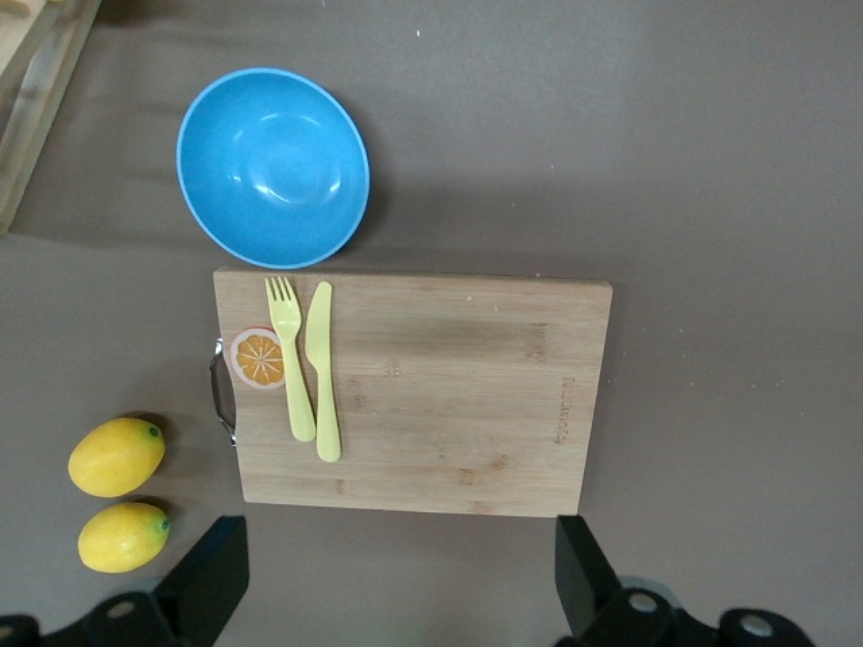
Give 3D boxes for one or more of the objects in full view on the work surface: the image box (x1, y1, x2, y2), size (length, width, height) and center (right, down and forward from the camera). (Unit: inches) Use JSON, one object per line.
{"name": "blue bowl", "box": [177, 69, 369, 270], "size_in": [5.2, 5.1, 2.0], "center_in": [-4.3, -4.4, 15.3]}
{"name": "yellow lemon", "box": [67, 418, 165, 497], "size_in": [2.8, 2.4, 2.3], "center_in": [-11.0, 4.5, 18.9]}

